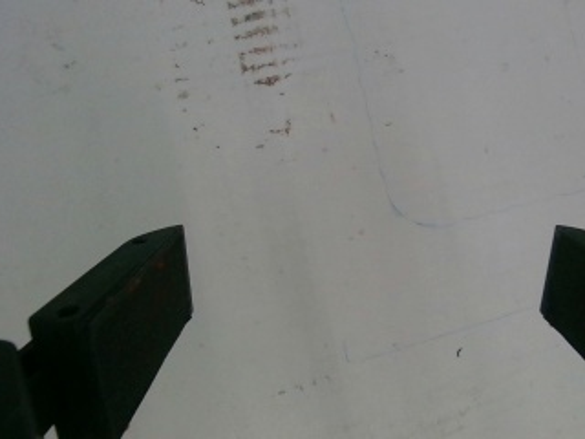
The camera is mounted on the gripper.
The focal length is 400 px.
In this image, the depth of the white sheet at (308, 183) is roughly 259 mm.
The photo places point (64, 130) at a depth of 248 mm.
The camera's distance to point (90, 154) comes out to 248 mm.
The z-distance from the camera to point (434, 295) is 262 mm.
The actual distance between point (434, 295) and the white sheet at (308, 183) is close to 114 mm.
